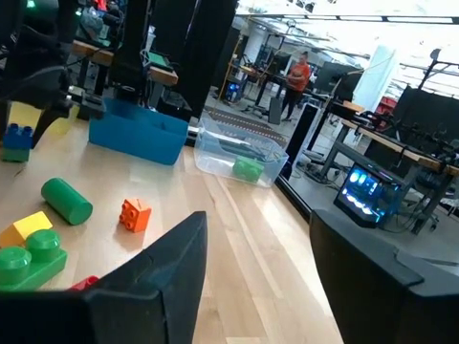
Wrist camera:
Relative to the green block near (23, 268), does the small orange brick near (135, 214) belong to the background or the foreground of the shot? -> the background
Suppose the green block near (23, 268) leans over sideways onto the small orange brick near (135, 214). Which side of the green block near (23, 268) should be propped, left or right, camera's view? -> right
Ranking the objects by how close they appear to the image's bottom edge, closest first, does the small orange brick near (135, 214) rank above the green block near (23, 268)? -> no
From the camera's view, which way, left or right, would the gripper need to slide to meet the small orange brick near (135, 214)? -> left
Stretching a string straight from the camera to each, which of the small orange brick near (135, 214) or the green block near (23, 268) needs less string? -> the green block
